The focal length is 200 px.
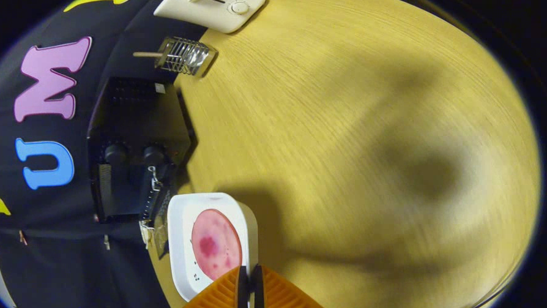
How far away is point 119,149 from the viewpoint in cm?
23.4

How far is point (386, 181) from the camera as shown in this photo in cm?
14.6

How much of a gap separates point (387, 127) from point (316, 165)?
81 mm

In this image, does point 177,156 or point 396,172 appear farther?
point 177,156

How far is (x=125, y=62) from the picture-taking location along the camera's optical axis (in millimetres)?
442

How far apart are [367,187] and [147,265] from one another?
108.2 centimetres

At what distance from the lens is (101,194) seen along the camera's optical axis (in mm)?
280

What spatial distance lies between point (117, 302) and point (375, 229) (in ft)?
3.658

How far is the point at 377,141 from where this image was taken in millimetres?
156

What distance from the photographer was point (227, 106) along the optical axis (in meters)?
0.296

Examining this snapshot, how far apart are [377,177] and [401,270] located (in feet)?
0.311

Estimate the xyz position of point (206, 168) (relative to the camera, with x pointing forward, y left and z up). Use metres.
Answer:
(0.324, 0.112, -0.026)

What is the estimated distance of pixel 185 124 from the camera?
33.9cm

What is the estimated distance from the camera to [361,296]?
129mm

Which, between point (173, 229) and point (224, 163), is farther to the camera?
point (224, 163)

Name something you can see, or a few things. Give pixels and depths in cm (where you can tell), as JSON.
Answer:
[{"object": "wire rack", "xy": [183, 54]}, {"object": "white scale", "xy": [210, 1]}, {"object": "white dish", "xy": [183, 247], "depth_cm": 21.5}, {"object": "pink meat slice", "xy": [216, 244]}, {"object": "black toaster oven", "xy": [134, 149], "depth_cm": 26.2}]

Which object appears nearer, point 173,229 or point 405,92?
point 405,92

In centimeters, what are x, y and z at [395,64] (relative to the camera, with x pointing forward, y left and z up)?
(14.4, -11.5, 10.3)
